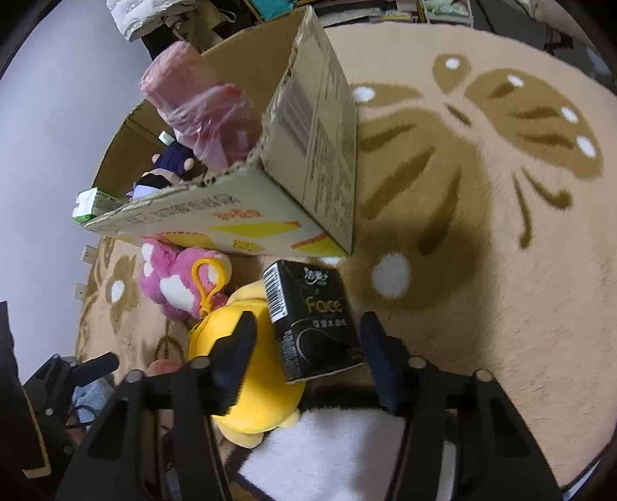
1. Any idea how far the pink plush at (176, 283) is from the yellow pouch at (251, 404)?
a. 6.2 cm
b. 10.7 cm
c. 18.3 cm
b
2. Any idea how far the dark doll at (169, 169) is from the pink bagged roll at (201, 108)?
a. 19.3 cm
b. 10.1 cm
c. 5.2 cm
a
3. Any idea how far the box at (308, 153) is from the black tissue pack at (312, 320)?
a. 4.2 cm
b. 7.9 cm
b
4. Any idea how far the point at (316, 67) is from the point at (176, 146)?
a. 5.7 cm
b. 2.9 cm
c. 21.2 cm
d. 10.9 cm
c
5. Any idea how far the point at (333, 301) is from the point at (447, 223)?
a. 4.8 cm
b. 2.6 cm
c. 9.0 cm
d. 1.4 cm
c
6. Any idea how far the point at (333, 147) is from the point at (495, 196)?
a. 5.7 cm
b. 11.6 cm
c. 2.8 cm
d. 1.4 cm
b
